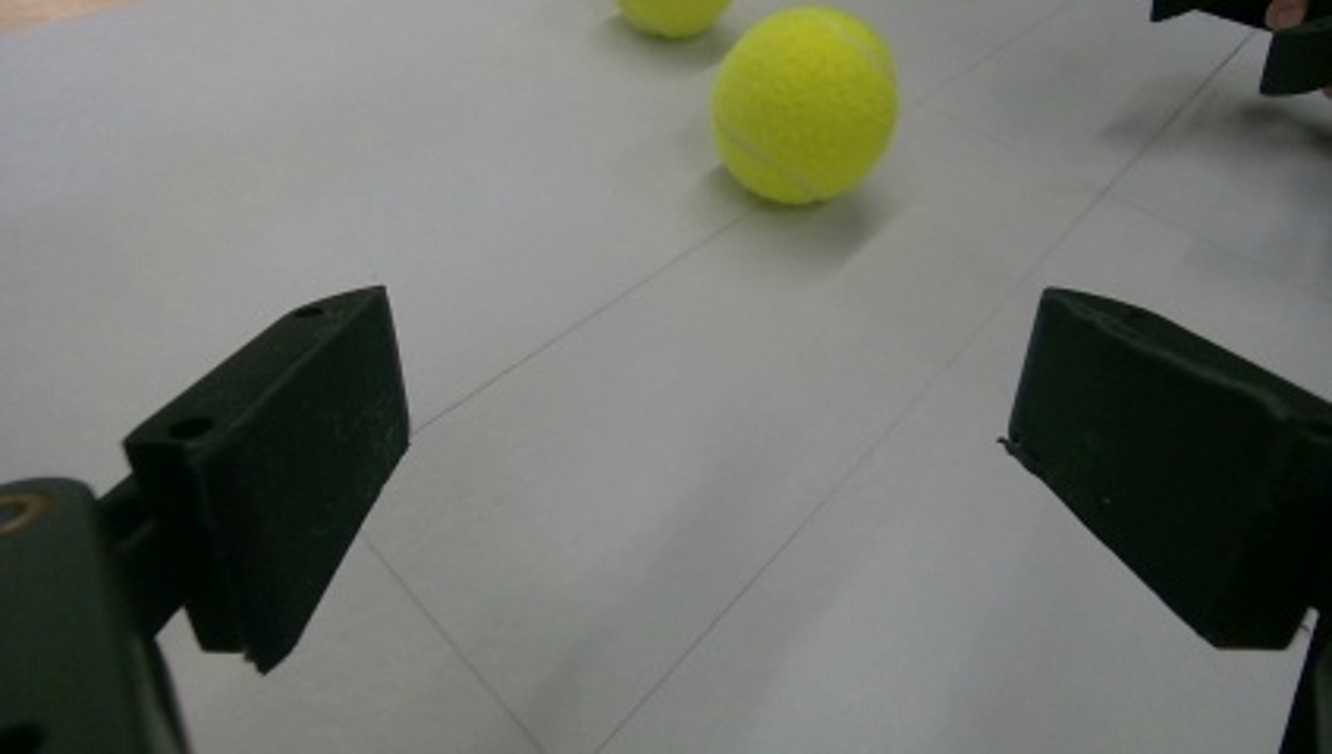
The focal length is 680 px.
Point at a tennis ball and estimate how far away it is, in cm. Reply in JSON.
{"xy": [805, 80], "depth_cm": 21.7}
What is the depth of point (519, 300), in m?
0.216
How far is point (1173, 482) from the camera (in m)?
0.071
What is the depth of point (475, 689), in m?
0.141
